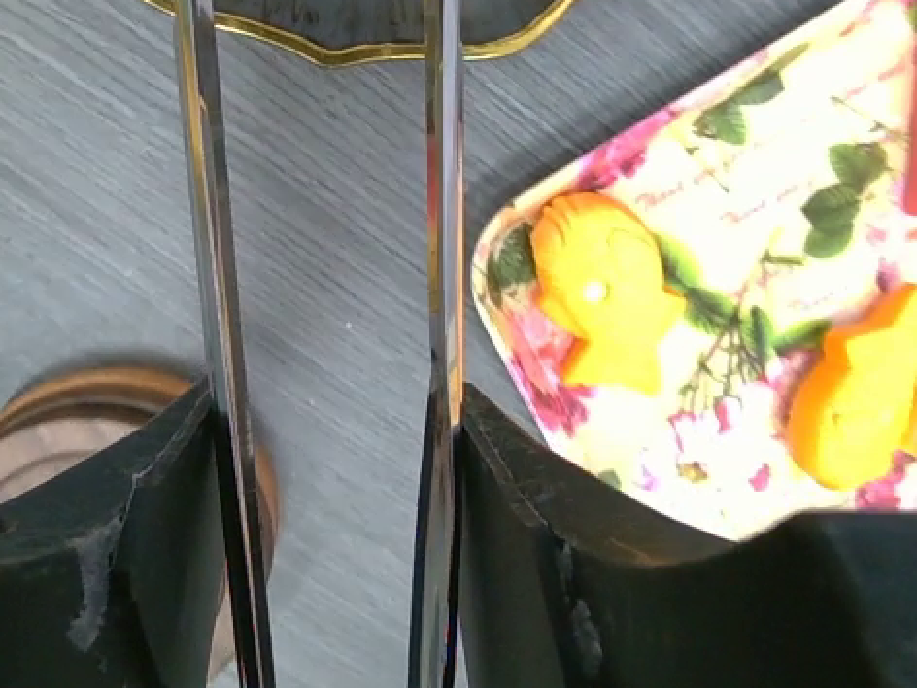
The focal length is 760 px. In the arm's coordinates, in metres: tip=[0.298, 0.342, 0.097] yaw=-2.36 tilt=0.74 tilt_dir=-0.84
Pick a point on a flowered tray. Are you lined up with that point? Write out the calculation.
Flowered tray: pixel (762, 179)
Going straight down, the gripper lands at: (329, 331)
Error right in the image ≈ 0.126 m
Error up in the image ≈ 0.045 m
Image right, in the arm's axes = (cos(yaw), sin(yaw)) = (cos(-2.36), sin(-2.36)) = (-0.710, -0.704)
Image up, in the arm's axes = (-sin(yaw), cos(yaw)) = (0.704, -0.710)
Move = error right × image right + error up × image up = 0.126 × (-0.710, -0.704) + 0.045 × (0.704, -0.710) = (-0.058, -0.121) m
Target = tip + move = (0.298, 0.342) + (-0.058, -0.121) = (0.240, 0.221) m
Distance to move = √((-0.058)² + (-0.121)²) = 0.134 m
Lined up (within 0.02 m)? 0.134 ≥ 0.02, so no
